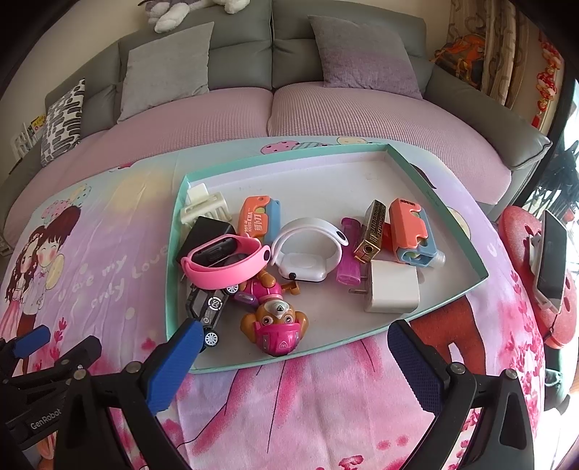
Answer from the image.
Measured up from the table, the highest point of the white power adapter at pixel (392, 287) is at 2.7 cm.
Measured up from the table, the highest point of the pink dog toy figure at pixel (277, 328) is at 3.7 cm.
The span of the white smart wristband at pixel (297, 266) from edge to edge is 5.3 cm.
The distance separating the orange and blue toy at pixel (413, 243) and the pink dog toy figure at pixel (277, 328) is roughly 12.3 cm.
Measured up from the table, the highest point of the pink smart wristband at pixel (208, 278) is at 5.4 cm.
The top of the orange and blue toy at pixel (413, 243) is 4.6 cm above the table.
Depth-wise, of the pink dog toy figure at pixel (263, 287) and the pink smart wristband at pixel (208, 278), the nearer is the pink smart wristband.
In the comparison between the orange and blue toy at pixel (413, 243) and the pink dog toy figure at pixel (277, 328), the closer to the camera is the pink dog toy figure.
